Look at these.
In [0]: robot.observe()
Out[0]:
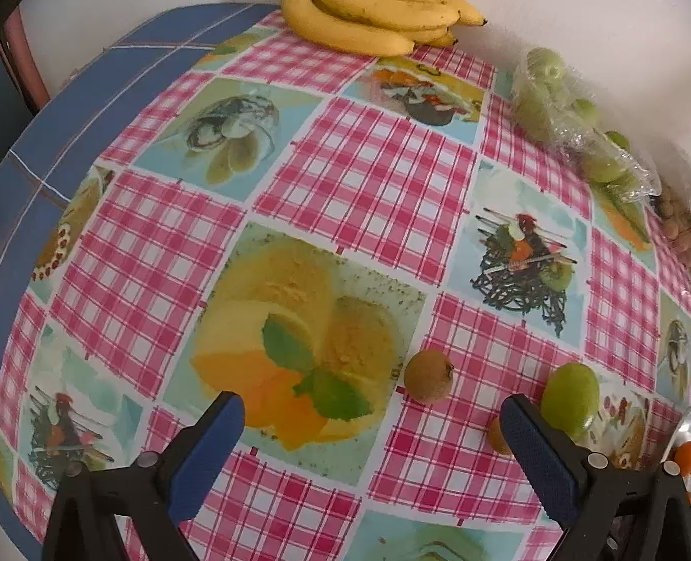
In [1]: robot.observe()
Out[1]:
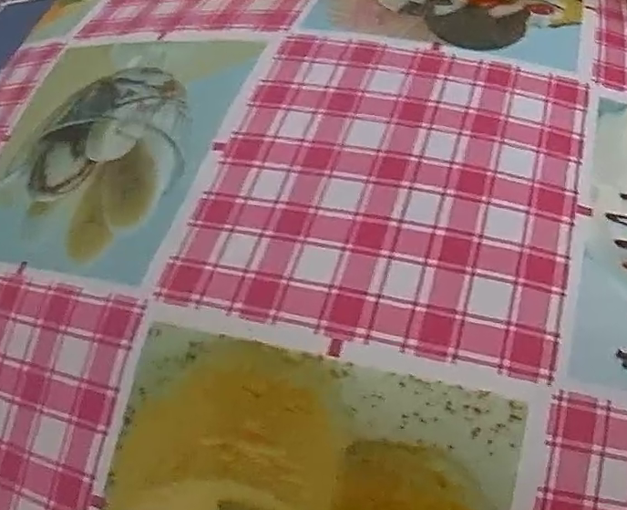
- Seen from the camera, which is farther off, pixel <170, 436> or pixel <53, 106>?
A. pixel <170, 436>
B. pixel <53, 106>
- B. pixel <53, 106>
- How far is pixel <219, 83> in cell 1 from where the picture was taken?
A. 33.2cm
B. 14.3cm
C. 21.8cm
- C. 21.8cm
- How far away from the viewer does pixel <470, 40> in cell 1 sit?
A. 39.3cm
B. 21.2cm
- B. 21.2cm
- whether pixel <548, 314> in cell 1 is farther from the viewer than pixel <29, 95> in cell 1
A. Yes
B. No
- B. No
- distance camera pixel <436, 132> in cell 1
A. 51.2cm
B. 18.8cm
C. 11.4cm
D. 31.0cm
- B. 18.8cm
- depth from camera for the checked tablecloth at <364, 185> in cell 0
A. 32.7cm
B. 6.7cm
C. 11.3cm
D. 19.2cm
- D. 19.2cm
